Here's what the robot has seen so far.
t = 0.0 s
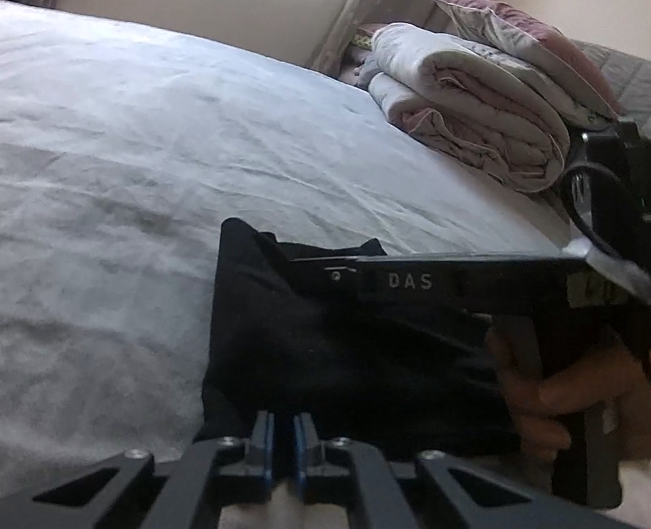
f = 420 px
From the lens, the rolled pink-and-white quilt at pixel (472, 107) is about 91.2 centimeters away.
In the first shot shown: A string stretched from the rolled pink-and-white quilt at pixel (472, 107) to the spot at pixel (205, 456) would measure 99.9 centimeters.
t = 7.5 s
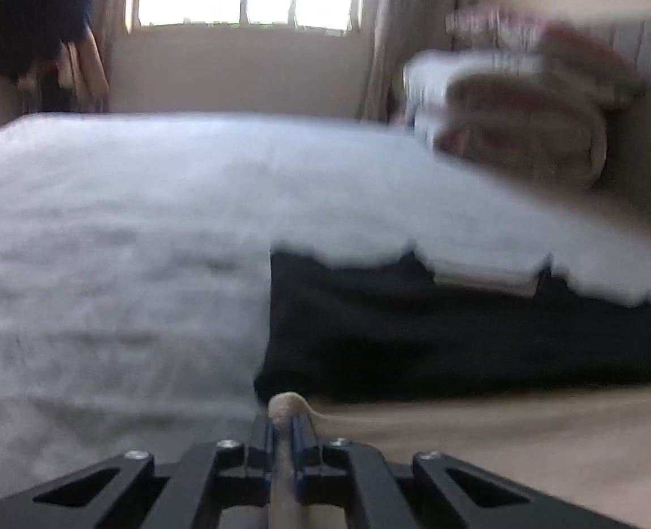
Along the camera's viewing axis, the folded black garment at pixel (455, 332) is 24.9 centimeters out.
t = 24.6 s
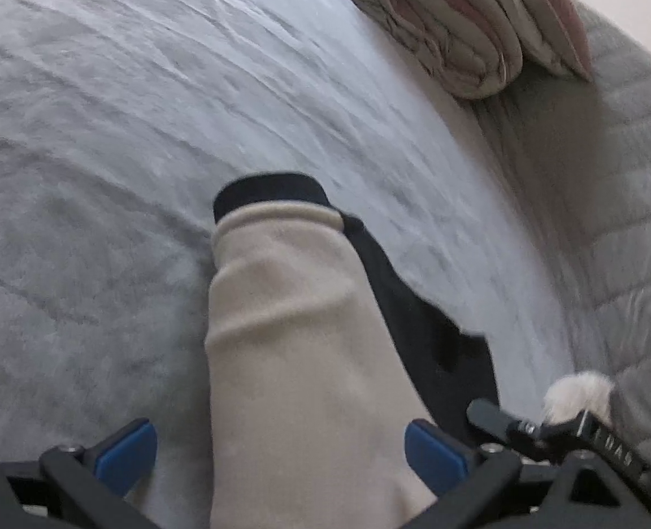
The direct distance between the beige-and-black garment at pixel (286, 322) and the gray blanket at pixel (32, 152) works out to 12.6 centimeters.
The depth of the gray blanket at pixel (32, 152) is 14.0 centimeters.
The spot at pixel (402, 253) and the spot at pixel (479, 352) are 11.4 centimeters apart.
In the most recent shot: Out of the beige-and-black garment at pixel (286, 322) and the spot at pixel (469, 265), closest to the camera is the beige-and-black garment at pixel (286, 322).
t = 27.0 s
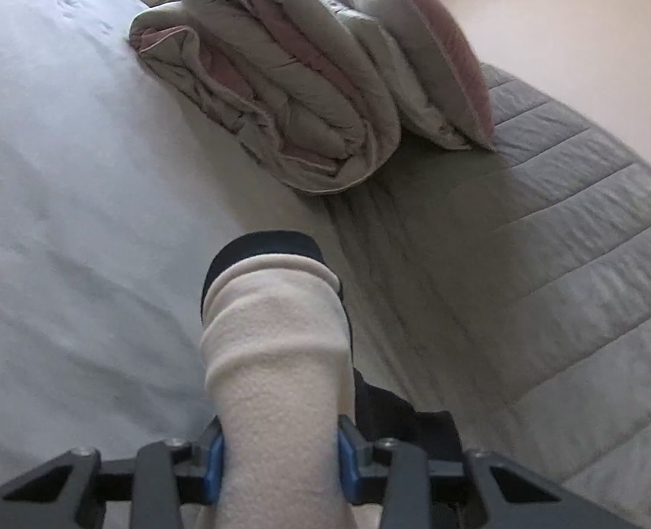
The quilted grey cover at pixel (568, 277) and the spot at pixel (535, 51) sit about 83.8 centimeters from each other.
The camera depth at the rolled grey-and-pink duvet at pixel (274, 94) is 65.2 centimeters.
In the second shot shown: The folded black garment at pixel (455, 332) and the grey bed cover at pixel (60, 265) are 29.4 centimeters apart.
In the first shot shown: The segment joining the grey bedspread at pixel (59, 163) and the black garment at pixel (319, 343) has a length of 22.2 centimeters.
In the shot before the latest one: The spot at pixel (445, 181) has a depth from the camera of 54.3 centimeters.
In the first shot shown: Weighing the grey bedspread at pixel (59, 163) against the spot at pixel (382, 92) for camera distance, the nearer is the grey bedspread at pixel (59, 163).
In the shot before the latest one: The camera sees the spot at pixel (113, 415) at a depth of 12.2 centimeters.
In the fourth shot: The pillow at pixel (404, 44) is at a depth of 66.5 centimeters.
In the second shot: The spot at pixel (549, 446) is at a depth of 17.6 centimeters.
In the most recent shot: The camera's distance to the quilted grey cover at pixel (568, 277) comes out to 58.7 centimeters.
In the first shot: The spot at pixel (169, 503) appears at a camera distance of 6.4 centimeters.
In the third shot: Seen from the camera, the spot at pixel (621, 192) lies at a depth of 76.2 centimeters.
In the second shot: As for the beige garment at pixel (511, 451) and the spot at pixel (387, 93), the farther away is the spot at pixel (387, 93).
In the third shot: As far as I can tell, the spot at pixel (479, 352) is 25.6 centimeters from the camera.
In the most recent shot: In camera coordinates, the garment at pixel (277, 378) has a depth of 12.5 centimeters.
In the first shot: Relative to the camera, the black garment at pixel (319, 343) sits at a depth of 19.2 centimeters.
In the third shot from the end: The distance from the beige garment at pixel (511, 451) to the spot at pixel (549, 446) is 2.5 centimeters.
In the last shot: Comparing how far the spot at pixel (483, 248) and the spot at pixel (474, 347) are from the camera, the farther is the spot at pixel (483, 248).
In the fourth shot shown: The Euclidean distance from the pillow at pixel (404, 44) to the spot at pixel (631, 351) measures 60.2 centimeters.
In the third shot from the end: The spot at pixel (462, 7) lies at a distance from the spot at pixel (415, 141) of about 155.4 centimeters.
